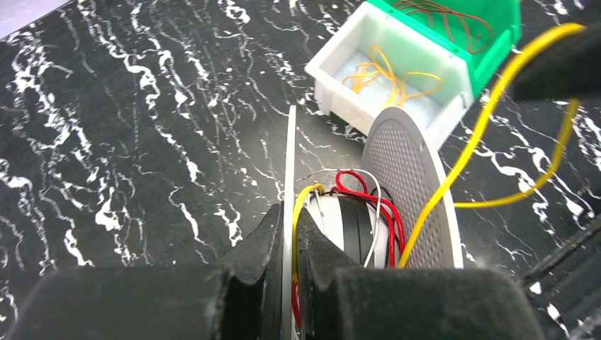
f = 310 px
What's the spatial distance between the point at (300, 164) and the point at (407, 299)? Report lengths in m.
Answer:
approx. 0.374 m
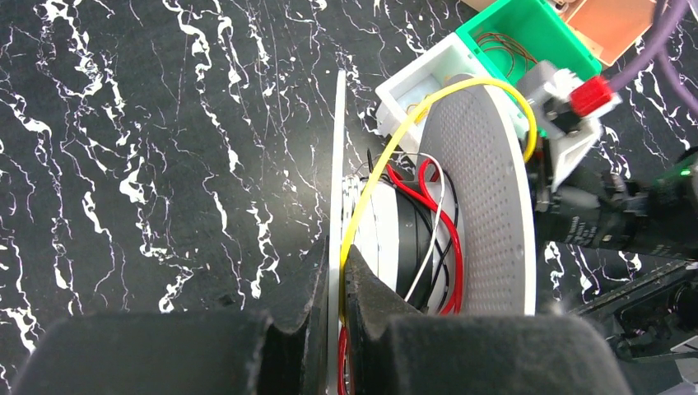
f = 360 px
What's the spatial distance between the point at (488, 100) and the point at (25, 112)? Report lengths in m.
Answer:
approx. 0.534 m
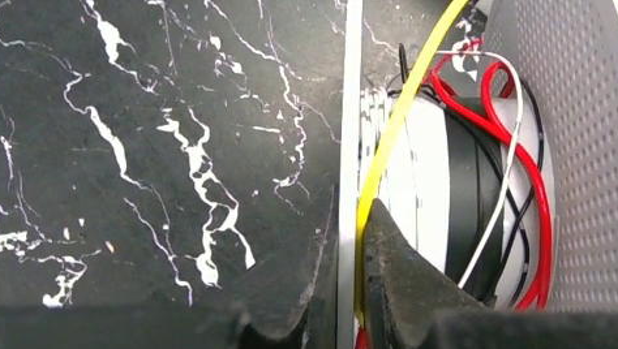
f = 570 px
What's the spatial distance between the point at (232, 33) and the point at (287, 94)? Report lengths in m.
Answer:
approx. 0.054 m
